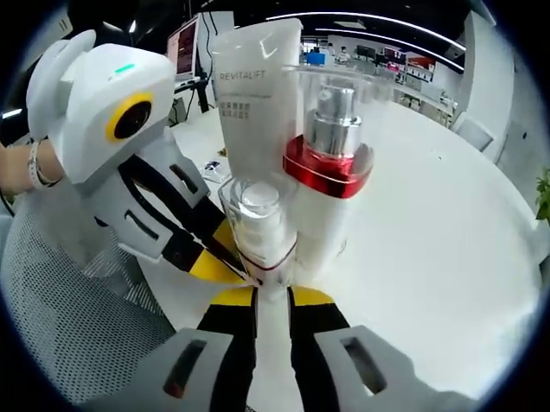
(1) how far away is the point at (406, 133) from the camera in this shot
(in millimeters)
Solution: 406 mm.
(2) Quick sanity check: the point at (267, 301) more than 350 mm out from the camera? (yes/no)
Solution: No.
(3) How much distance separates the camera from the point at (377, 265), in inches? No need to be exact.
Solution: 6 in.
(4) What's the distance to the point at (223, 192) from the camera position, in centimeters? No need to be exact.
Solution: 7 cm.
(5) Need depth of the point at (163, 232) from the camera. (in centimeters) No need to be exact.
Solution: 10 cm.
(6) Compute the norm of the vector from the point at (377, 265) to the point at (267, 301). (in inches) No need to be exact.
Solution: 5 in.
